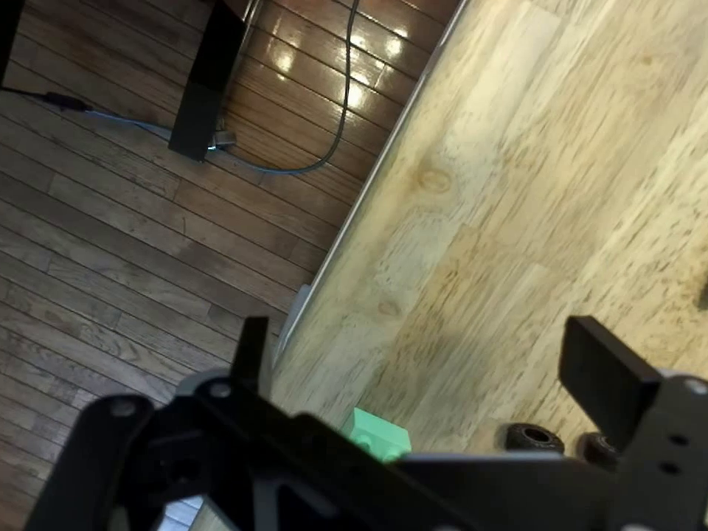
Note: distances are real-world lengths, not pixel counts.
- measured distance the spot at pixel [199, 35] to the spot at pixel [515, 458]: 119.1 centimeters
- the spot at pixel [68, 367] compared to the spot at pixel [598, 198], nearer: the spot at pixel [598, 198]
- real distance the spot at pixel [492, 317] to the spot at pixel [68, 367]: 131.5 centimeters
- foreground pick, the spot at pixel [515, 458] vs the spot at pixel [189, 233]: the spot at pixel [515, 458]
